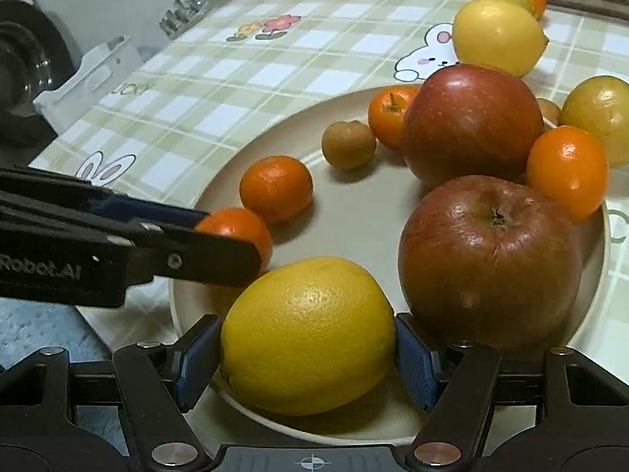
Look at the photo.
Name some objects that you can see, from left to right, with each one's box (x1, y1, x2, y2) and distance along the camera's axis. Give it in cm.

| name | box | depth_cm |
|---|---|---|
| beige plate | [170, 89, 609, 446] | 22.6 |
| small orange tangerine | [196, 207, 273, 270] | 19.1 |
| small orange tangerine | [239, 155, 313, 224] | 22.0 |
| brown longan fruit | [321, 121, 377, 170] | 23.7 |
| small orange tangerine | [368, 85, 420, 150] | 23.3 |
| red apple | [398, 175, 583, 354] | 12.4 |
| red apple | [402, 64, 544, 187] | 17.7 |
| small orange tangerine | [526, 126, 609, 224] | 15.0 |

